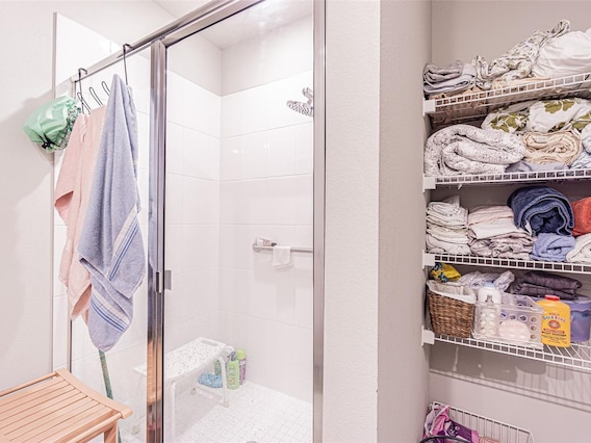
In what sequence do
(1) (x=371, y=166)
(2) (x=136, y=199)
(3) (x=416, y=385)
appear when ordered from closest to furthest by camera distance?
(1) (x=371, y=166)
(2) (x=136, y=199)
(3) (x=416, y=385)

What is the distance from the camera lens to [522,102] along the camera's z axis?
3.73 feet

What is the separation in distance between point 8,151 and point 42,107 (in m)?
0.20

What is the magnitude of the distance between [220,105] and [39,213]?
85 cm

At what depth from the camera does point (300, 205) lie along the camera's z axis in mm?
979

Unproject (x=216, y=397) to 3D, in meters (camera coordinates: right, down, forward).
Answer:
(-0.29, 0.66, 1.12)

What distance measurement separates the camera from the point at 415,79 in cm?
108

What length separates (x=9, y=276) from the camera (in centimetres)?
114

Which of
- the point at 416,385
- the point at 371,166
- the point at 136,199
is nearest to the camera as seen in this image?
the point at 371,166

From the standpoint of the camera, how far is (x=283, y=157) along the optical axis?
1.06 m

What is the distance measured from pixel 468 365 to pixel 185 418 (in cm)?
122

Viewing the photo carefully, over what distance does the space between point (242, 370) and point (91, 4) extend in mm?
1719

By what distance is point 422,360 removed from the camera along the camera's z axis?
1.24 m

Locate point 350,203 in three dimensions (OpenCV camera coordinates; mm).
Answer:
(131, -43, 716)

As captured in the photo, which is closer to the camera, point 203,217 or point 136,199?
point 136,199

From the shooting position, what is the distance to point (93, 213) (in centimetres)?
93

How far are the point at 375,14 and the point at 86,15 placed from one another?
4.53 feet

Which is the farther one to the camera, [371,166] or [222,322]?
[222,322]

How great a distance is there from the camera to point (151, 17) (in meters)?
1.63

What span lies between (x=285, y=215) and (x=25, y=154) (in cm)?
105

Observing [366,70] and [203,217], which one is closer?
[366,70]

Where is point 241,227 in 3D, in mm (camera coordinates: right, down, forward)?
(-203, 22, 1142)

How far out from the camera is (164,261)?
1.15m
